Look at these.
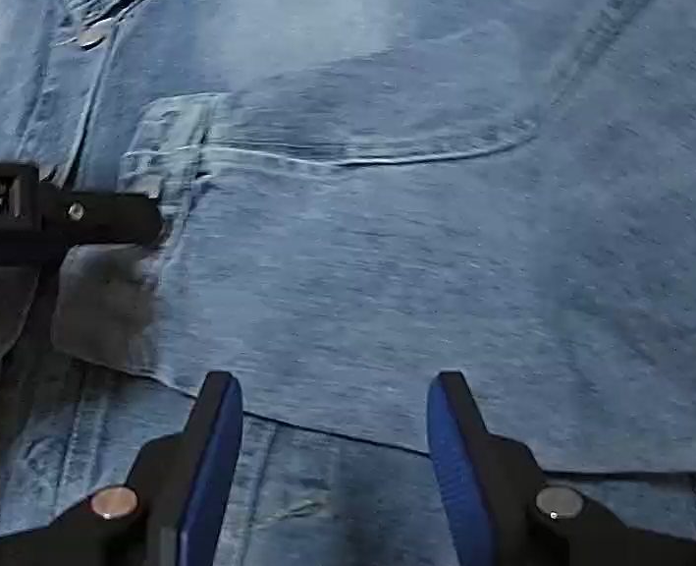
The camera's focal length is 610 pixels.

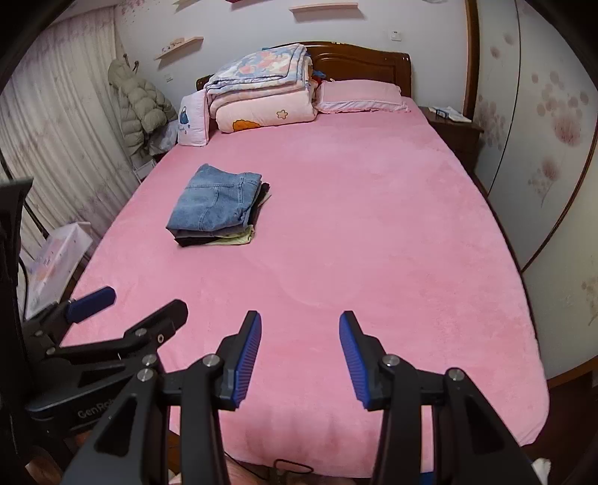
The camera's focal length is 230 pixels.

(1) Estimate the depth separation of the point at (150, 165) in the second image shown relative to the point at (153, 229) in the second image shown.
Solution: 905 millimetres
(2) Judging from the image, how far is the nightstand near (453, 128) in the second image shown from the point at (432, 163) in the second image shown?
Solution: 858 millimetres
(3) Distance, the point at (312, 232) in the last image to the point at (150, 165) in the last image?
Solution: 1954 millimetres
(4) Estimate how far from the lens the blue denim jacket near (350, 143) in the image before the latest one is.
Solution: 241 millimetres
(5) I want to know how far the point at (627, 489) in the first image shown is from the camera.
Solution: 162 millimetres
